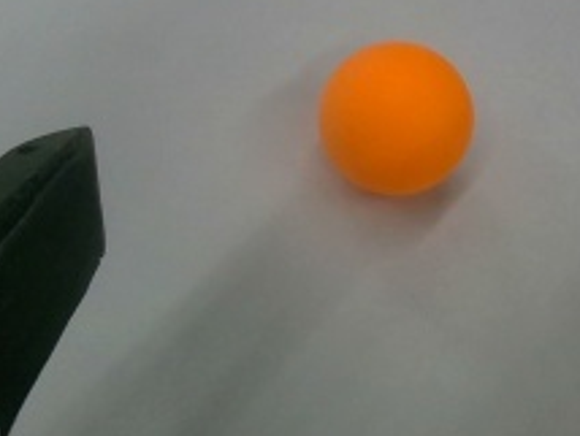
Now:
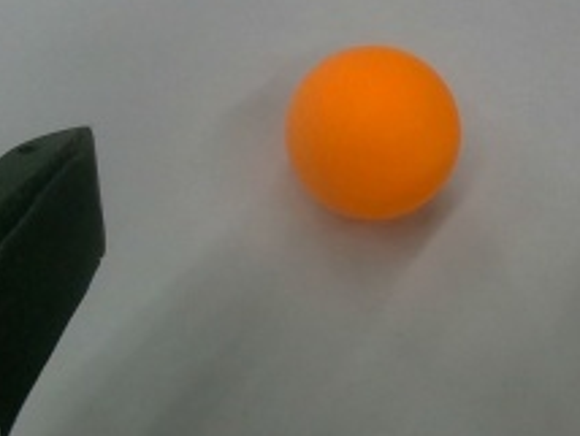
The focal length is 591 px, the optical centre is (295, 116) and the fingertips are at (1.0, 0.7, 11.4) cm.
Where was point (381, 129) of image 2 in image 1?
[404, 116]
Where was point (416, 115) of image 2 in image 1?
[435, 105]
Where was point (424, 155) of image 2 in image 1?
[441, 141]
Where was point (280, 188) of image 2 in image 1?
[306, 174]
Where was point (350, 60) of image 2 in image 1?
[377, 55]
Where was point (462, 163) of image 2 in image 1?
[473, 153]
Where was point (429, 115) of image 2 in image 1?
[447, 105]
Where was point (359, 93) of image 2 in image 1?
[385, 84]
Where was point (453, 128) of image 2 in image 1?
[468, 118]
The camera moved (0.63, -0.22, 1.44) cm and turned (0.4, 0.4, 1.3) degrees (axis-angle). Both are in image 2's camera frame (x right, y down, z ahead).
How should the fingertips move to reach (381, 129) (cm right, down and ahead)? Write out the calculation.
Match in image 1: (404, 116)
Lens distortion: small
Corrected for the turn = (404, 116) rotated by (-0.4, -0.4, -1.3) degrees = (400, 118)
Disparity in x = 400 − 381 = 19 px
Pixels from centre = 400 − 295 = 105 px
Depth = (focal length × move right − pixels from centre × move ahead) / disparity = (591 × 0.63 − 105 × 1.44) / 19 = (372.33 − 151.2) / 19 = 221.13 / 19 = 11.6 cm
Right of the camera = (x − centre x) × depth / focal length = (381 − 295) × 11.6 / 591 = 1.7 cm
Down from the camera = (y − centre y) × depth / focal length = (129 − 116) × 11.6 / 591 = 0.3 cm
From the fingertips = (right, down, depth) − fingertips = (1.7, 0.3, 11.6) − (1.0, 0.7, 11.4) = (0.7, -0.4, 0.2) cm
Would closing now pinch that exact spot? yes
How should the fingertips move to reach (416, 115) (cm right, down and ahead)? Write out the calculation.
Match in image 1: (435, 105)
Lens distortion: small
Corrected for the turn = (435, 105) rotated by (-0.4, -0.4, -1.3) degrees = (430, 106)
Disparity in x = 430 − 416 = 14 px
Pixels from centre = 430 − 295 = 135 px
Depth = (focal length × move right − pixels from centre × move ahead) / disparity = (591 × 0.63 − 135 × 1.44) / 14 = (372.33 − 194.4) / 14 = 177.93 / 14 = 12.7 cm
Right of the camera = (x − centre x) × depth / focal length = (416 − 295) × 12.7 / 591 = 2.6 cm
Down from the camera = (y − centre y) × depth / focal length = (115 − 116) × 12.7 / 591 = 0.0 cm
From the fingertips = (right, down, depth) − fingertips = (2.6, 0.0, 12.7) − (1.0, 0.7, 11.4) = (1.6, -0.7, 1.3) cm
Would closing now pinch that exact spot? no
